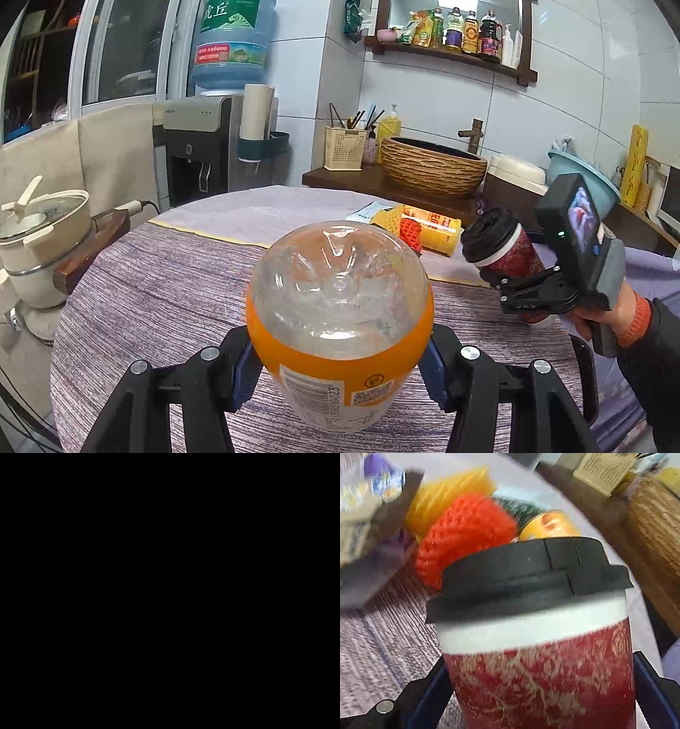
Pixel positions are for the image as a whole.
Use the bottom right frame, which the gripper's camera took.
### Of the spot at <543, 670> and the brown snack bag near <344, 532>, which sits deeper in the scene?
brown snack bag near <344, 532>

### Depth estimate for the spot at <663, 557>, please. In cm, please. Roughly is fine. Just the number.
46

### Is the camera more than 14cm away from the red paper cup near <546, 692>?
no

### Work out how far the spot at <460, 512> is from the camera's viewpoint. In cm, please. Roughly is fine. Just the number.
17

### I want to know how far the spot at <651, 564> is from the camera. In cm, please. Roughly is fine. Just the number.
48

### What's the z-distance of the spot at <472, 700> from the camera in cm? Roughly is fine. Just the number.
8

